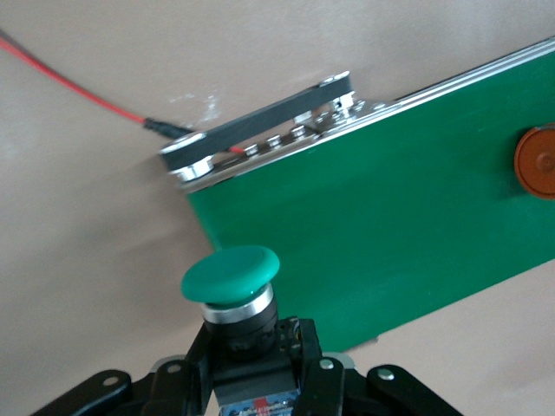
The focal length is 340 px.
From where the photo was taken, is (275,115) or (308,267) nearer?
(275,115)

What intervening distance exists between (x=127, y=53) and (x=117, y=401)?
20.1 centimetres

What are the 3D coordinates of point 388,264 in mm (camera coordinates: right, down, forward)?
(72, 36, 225)

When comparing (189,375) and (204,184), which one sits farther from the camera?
(204,184)

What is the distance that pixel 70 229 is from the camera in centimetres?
24.5

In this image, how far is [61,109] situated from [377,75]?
0.724 ft

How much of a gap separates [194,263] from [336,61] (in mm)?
188

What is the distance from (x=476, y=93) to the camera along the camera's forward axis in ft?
0.637

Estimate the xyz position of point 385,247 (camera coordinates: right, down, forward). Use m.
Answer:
(0.069, 0.023, 0.220)

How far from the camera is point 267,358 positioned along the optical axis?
131 mm

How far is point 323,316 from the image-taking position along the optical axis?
231 mm

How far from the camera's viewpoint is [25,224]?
23.8cm

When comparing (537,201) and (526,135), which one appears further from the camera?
(537,201)

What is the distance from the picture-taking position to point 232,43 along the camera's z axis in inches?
8.80

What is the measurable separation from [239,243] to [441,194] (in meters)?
0.131

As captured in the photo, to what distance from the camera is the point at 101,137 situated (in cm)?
22.8

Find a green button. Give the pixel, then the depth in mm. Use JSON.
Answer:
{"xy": [230, 285], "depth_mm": 127}

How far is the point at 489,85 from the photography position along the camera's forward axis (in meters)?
0.194
